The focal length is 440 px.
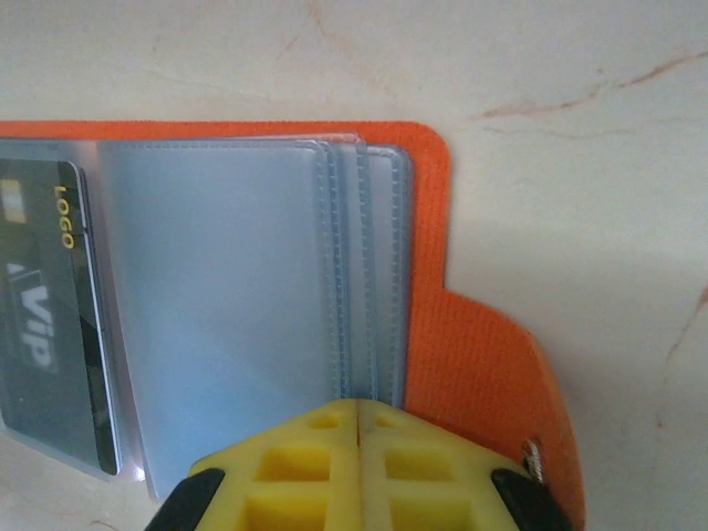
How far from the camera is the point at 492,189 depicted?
75 millimetres

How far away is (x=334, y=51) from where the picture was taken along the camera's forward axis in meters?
0.08

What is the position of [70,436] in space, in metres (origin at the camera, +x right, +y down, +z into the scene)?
(-0.082, 0.050, 0.126)

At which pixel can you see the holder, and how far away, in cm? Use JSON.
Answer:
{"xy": [454, 343], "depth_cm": 8.1}

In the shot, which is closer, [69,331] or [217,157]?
[217,157]

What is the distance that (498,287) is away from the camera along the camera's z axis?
0.08 m

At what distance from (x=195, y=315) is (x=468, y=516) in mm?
67

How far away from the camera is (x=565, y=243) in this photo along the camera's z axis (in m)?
0.07

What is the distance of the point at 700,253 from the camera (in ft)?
0.21

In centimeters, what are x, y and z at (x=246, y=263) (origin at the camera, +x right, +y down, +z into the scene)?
(-2.1, 0.0, 8.8)

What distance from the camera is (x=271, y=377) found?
93mm

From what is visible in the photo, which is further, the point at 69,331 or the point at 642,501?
the point at 69,331

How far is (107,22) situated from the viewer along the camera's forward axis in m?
0.10

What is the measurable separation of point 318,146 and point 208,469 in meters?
0.06

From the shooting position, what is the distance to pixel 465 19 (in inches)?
2.78

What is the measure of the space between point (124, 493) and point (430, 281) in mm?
137

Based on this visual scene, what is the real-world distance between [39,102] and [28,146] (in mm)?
18
